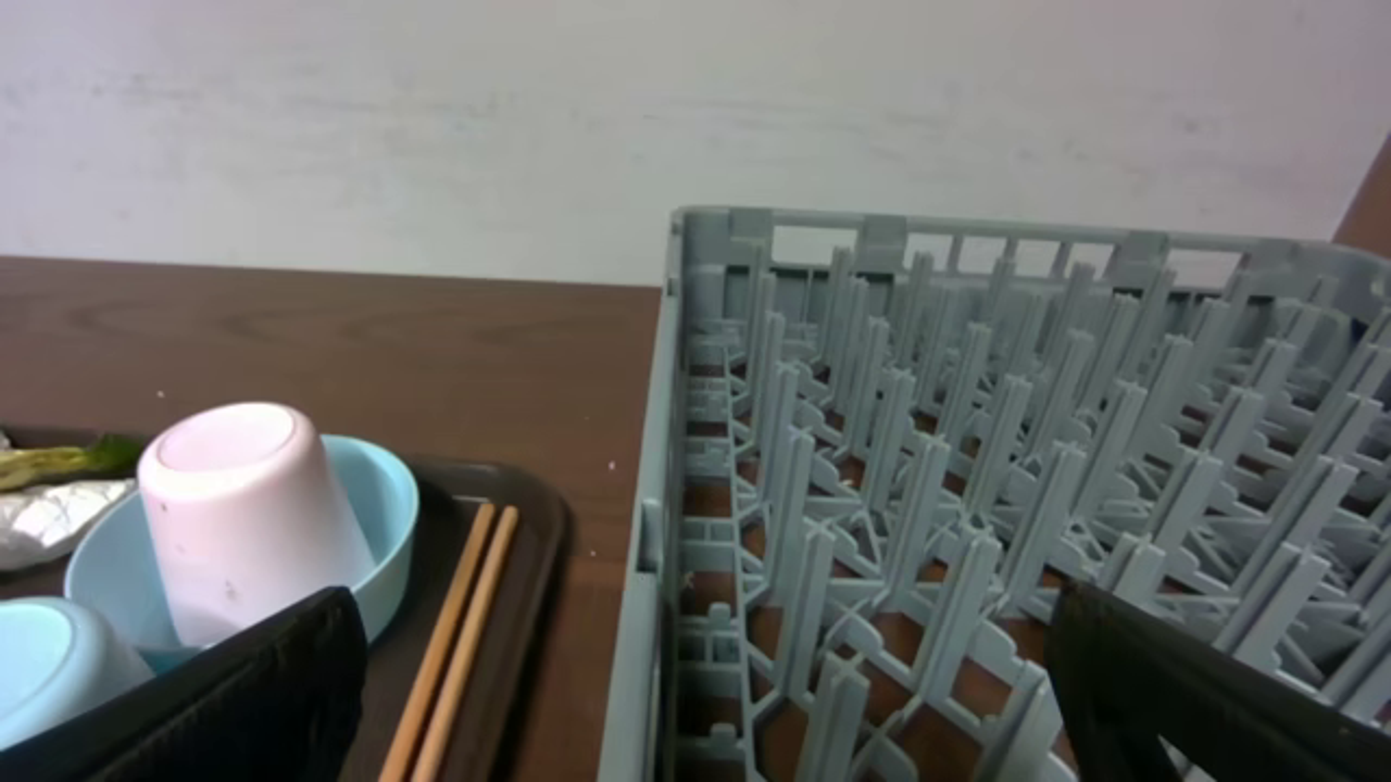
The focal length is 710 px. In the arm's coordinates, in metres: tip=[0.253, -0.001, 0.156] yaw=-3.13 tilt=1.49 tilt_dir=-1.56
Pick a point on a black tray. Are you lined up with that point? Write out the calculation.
Black tray: at (461, 485)
Where the gripper would land if it went straight down: below the picture
Error right in the picture ~ -0.115 m
Error up in the picture ~ 0.229 m
Picture right, in the arm's axes = (cos(yaw), sin(yaw)) = (cos(-3.13), sin(-3.13)) = (-1.000, -0.012)
Picture up, in the arm's axes = (-sin(yaw), cos(yaw)) = (0.012, -1.000)
Move = error right * picture right + error up * picture up = -0.115 * (-1.000, -0.012) + 0.229 * (0.012, -1.000) = (0.118, -0.228) m
Target = tip + move = (0.253, -0.001) + (0.118, -0.228) = (0.371, -0.229) m
Distance to move = sqrt(0.118**2 + (-0.228)**2) = 0.257 m
Lined up (within 0.02 m)? 0.257 >= 0.02, so no
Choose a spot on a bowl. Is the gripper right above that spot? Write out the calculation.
Bowl: at (114, 585)
Where the gripper would land if it went straight down: below the picture
Error right in the picture ~ -0.216 m
Error up in the picture ~ 0.128 m
Picture right, in the arm's axes = (cos(yaw), sin(yaw)) = (cos(-3.13), sin(-3.13)) = (-1.000, -0.012)
Picture up, in the arm's axes = (-sin(yaw), cos(yaw)) = (0.012, -1.000)
Move = error right * picture right + error up * picture up = -0.216 * (-1.000, -0.012) + 0.128 * (0.012, -1.000) = (0.218, -0.125) m
Target = tip + move = (0.253, -0.001) + (0.218, -0.125) = (0.471, -0.126) m
Distance to move = sqrt(0.218**2 + (-0.125)**2) = 0.251 m
Lined up (within 0.02 m)? 0.251 >= 0.02, so no
